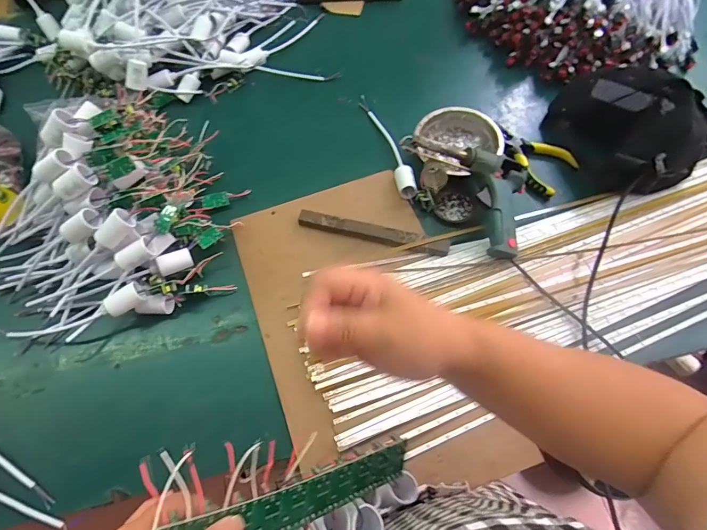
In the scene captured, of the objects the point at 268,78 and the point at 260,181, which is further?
the point at 268,78

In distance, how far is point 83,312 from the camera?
1.742 feet

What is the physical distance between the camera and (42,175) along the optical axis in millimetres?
463

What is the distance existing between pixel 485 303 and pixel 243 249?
344 mm

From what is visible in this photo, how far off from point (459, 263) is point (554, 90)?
36.0 cm

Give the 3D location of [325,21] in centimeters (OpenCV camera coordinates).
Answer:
(-5.7, -47.1, 76.5)

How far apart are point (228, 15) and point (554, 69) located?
56.0 cm

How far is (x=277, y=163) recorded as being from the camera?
656 mm

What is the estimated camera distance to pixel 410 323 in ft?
0.828

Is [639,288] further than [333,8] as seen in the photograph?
No

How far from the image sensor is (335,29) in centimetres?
75.9

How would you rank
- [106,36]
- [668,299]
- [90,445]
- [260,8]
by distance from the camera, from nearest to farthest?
[90,445] < [668,299] < [106,36] < [260,8]

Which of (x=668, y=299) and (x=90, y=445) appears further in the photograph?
(x=668, y=299)

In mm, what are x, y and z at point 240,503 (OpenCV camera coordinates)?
(-74, 155, 255)

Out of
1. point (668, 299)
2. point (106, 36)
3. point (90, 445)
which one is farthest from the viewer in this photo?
point (106, 36)

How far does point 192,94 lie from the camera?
26.54 inches

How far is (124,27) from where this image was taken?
0.611 meters

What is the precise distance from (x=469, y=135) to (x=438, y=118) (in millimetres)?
57

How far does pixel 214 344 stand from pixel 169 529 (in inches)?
11.89

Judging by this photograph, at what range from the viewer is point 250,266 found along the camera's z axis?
0.560 meters

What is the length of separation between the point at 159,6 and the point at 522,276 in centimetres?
71.9

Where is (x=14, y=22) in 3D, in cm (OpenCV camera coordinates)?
(-68.9, -49.3, 76.5)

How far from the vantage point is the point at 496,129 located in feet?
1.999
